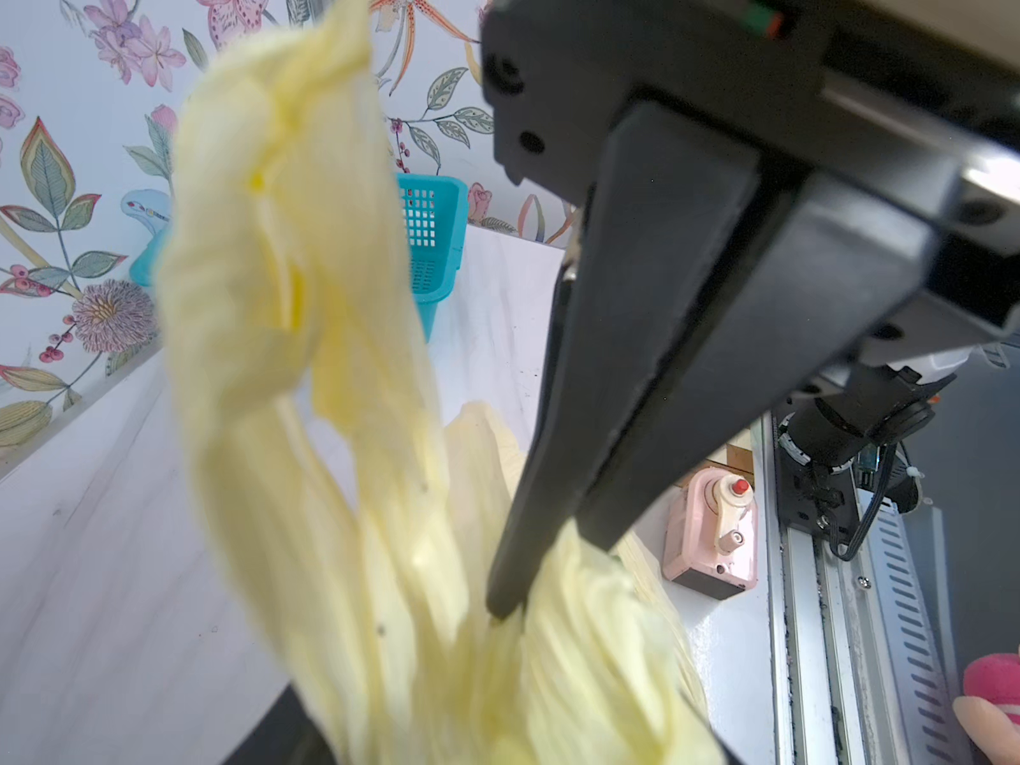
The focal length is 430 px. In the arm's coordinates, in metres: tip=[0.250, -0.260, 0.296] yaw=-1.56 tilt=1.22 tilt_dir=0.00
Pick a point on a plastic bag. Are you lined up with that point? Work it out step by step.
Plastic bag: pixel (343, 607)
Spot straight below the gripper: (473, 742)
Offset right in the image ~ -0.023 m
Offset up in the image ~ -0.007 m (measured parallel to the ground, though from here the point appears above the landing spot)
Image right, in the arm's axes = (cos(yaw), sin(yaw)) = (cos(-1.56), sin(-1.56)) = (0.011, -1.000)
Image up, in the arm's axes = (-sin(yaw), cos(yaw)) = (1.000, 0.011)
Move = offset right * image right + offset up * image up = -0.023 * (0.011, -1.000) + (-0.007) * (1.000, 0.011) = (-0.007, 0.023) m
Target = tip + move = (0.250, -0.260) + (-0.007, 0.023) = (0.243, -0.237) m
Distance to move = sqrt((-0.007)**2 + 0.023**2) = 0.024 m
Lined up (within 0.02 m)? 0.024 >= 0.02, so no
